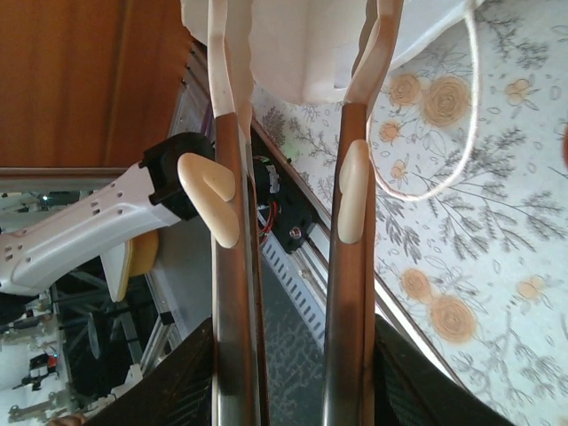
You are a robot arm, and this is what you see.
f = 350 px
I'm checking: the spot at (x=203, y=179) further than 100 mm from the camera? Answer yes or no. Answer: no
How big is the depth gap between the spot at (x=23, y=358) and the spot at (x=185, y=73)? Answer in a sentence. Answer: Relative to the spot at (x=185, y=73), the spot at (x=23, y=358) is further back by 2312 mm.
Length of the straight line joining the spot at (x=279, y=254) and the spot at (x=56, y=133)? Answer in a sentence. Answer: The estimated distance from the spot at (x=56, y=133) to the spot at (x=279, y=254) is 450 mm.
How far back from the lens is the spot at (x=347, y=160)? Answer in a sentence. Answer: As far as I can tell, the spot at (x=347, y=160) is 83 mm from the camera.
